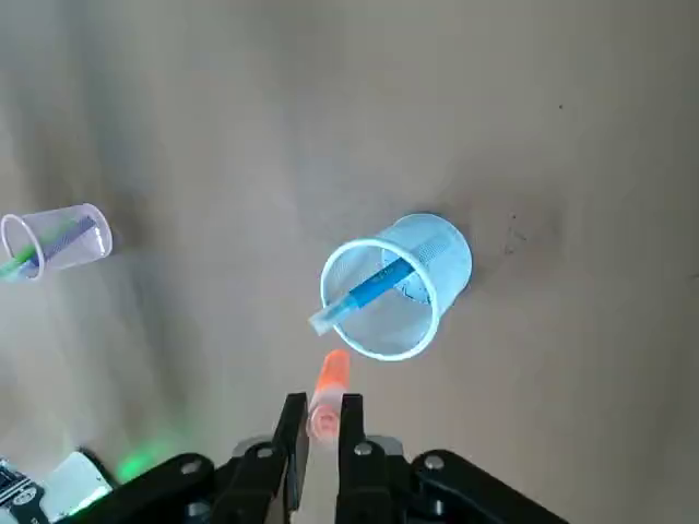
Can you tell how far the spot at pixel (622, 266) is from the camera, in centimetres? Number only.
30.0
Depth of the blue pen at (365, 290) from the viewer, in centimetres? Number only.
30.5
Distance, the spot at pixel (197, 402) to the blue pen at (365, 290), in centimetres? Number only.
43.8
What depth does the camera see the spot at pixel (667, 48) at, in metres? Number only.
0.253
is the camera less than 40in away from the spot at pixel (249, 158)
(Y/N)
Y
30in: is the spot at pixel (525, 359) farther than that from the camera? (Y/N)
N
